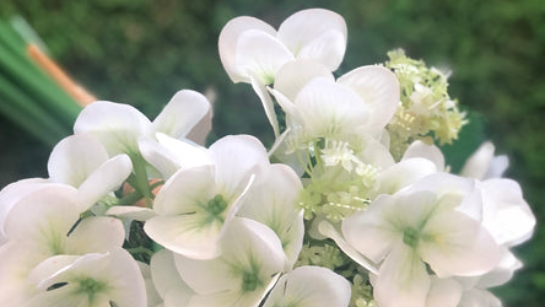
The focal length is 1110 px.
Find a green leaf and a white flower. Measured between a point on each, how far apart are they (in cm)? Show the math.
Green leaf: at (467, 140), depth ≈ 41.5 cm
White flower: at (422, 246), depth ≈ 32.6 cm
Gap across the image ≈ 5.5 cm
Depth gap = 41.5 − 32.6 = 8.9 cm
Total distance = √(gap across the image² + depth gap²) = √(5.5² + 8.9²) = 10.5 cm
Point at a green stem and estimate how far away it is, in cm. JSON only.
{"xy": [14, 65], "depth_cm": 48.6}
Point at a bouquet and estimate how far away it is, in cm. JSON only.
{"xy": [236, 305], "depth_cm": 32.0}
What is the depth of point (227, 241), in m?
0.32
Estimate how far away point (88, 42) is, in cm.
52.6
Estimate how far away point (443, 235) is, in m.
0.32
